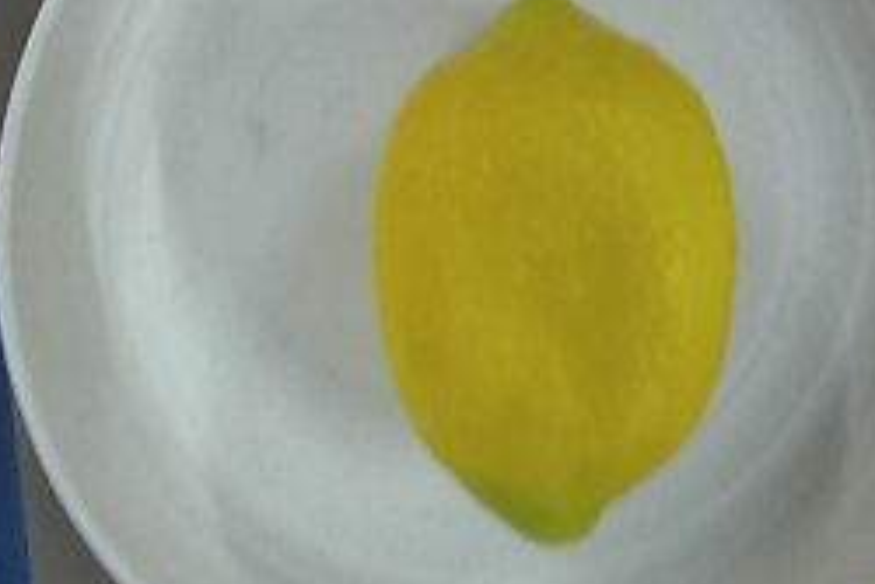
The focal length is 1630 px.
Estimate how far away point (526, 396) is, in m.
0.265
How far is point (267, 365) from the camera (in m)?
0.318
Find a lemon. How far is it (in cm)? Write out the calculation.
Pixel: (554, 232)
Endpoints: (406, 99), (701, 418)
Size in pixels = √((701 − 406)² + (418 − 99)²) = 434 px
True size ≈ 7.2 cm
Depth = focal length × true size ÷ size in pixels = 1630 × 7.2 ÷ 434 = 27.0 cm
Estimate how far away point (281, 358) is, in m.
0.318
